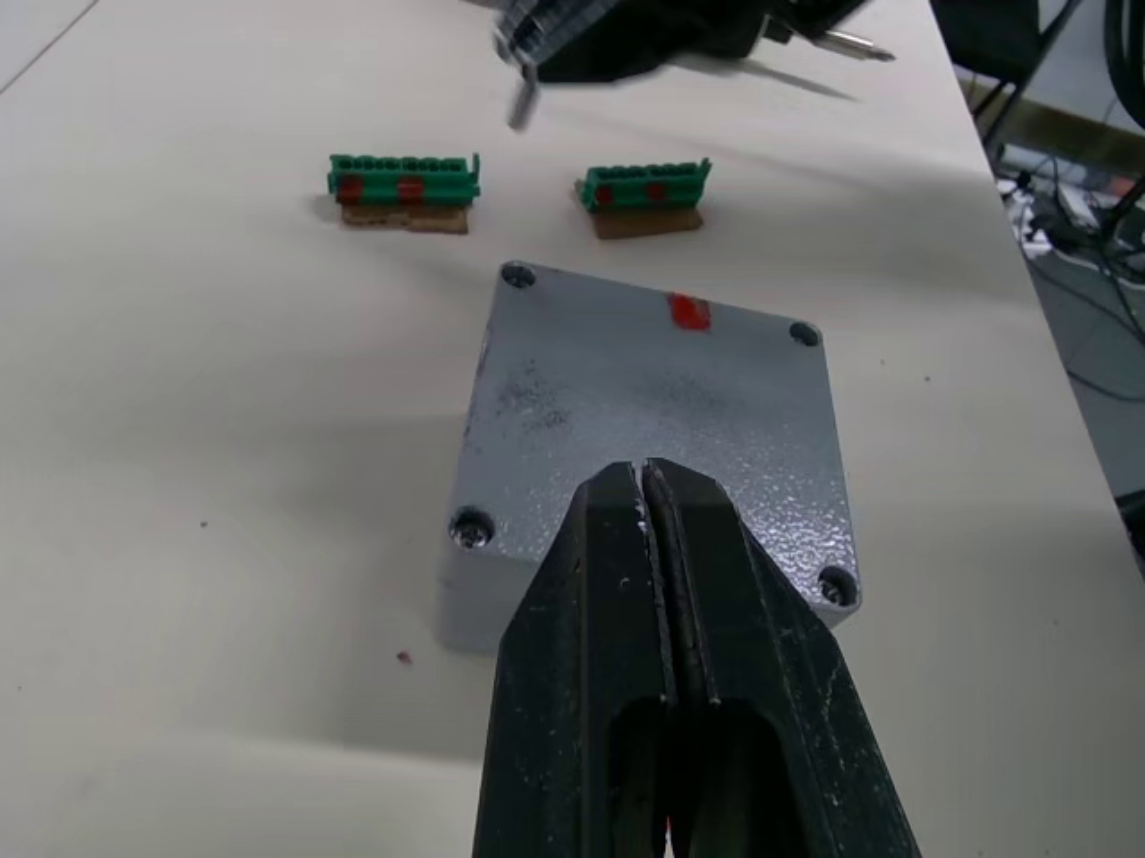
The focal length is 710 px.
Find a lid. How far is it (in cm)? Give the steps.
Location: (648, 420)
Edge pixels: (471, 403), (844, 475)
Size in pixels = √((844 − 471)² + (475 − 403)²) = 380 px
Physical size ≈ 7.7 cm
Distance from the camera = focal length × physical size ÷ size in pixels = 710 × 7.7 ÷ 380 = 14.4 cm
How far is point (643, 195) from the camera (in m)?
0.232
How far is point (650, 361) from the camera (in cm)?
14.6
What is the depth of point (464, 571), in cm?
12.3
